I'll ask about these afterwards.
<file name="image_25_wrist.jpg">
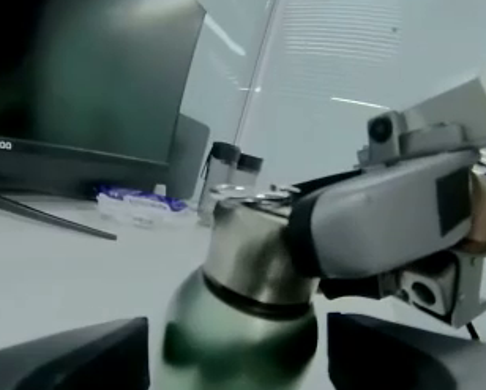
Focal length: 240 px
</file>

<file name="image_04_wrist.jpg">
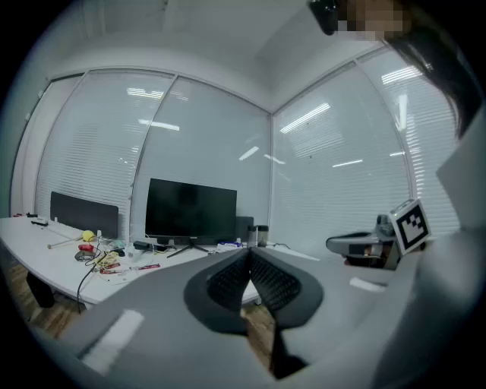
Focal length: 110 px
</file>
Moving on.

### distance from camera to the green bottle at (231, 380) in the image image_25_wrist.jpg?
Somewhere near 6.7 centimetres.

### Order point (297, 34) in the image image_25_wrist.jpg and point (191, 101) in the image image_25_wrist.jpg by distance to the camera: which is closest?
Point (191, 101) in the image image_25_wrist.jpg sits closer.

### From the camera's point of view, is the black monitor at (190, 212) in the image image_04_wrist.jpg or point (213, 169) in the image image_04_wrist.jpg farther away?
Point (213, 169) in the image image_04_wrist.jpg is further.

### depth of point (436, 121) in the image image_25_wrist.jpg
Its depth is about 11.6 centimetres.

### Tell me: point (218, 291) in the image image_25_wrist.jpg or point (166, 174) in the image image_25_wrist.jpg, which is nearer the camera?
Point (218, 291) in the image image_25_wrist.jpg is nearer the lens.

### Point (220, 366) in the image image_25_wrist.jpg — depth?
6.7 centimetres from the camera.

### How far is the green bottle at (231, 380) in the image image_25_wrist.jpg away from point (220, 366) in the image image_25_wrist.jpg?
Roughly 0.6 centimetres in a straight line.

